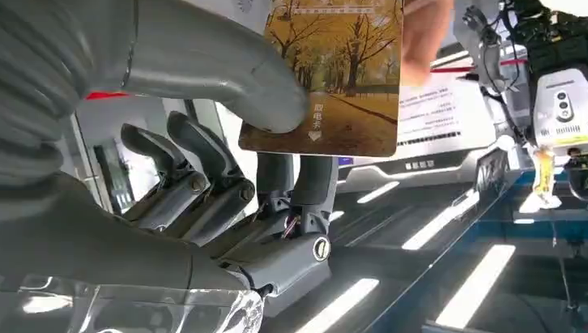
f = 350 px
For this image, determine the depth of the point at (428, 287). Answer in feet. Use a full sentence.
The point at (428, 287) lies at roughly 10.0 feet from the camera.
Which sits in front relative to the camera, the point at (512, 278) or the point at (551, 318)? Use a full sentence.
Between the point at (512, 278) and the point at (551, 318), the one more in the foreground is the point at (551, 318).
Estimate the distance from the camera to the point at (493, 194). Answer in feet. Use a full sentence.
In this image, the depth of the point at (493, 194) is roughly 13.8 feet.
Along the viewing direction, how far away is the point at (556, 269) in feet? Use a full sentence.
Along the camera's viewing axis, the point at (556, 269) is 9.3 feet out.
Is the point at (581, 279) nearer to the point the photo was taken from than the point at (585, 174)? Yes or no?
No.
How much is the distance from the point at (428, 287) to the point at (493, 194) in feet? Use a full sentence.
The distance of the point at (428, 287) from the point at (493, 194) is about 6.1 feet.
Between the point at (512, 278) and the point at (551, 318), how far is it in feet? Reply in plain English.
Straight-line distance, the point at (551, 318) to the point at (512, 278): 1.7 feet.
